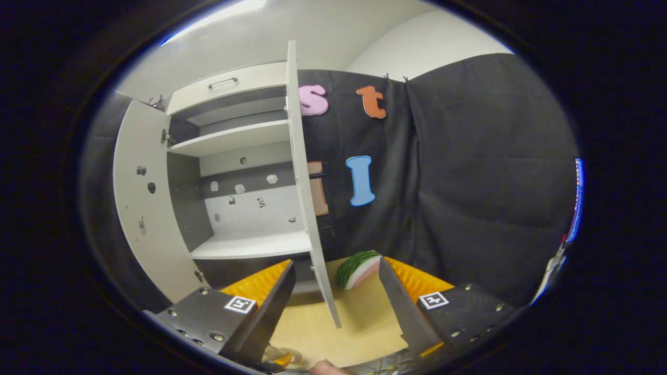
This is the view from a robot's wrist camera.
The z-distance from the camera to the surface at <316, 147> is 83.0 centimeters.
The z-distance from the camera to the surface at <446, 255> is 81.9 centimeters.
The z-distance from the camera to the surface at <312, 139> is 81.8 centimeters.
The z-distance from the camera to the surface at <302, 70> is 74.7 centimeters.
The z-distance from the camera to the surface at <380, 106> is 92.3 centimeters.
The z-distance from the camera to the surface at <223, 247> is 51.6 centimeters.
